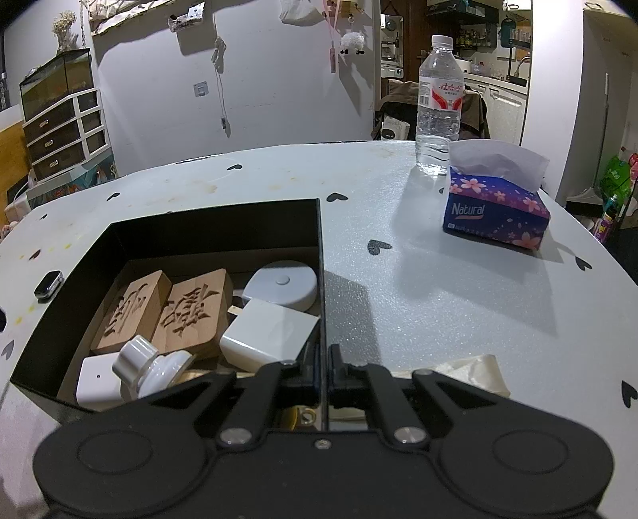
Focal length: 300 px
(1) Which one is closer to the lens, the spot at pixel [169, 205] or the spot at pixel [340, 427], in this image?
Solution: the spot at pixel [340, 427]
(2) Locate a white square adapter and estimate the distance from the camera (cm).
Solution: [267, 333], 17.2 cm
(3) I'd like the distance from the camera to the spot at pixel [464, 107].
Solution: about 90.5 cm
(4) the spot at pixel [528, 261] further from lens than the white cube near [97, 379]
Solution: yes
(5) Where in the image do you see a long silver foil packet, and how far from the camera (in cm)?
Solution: I can't find the long silver foil packet in this picture.
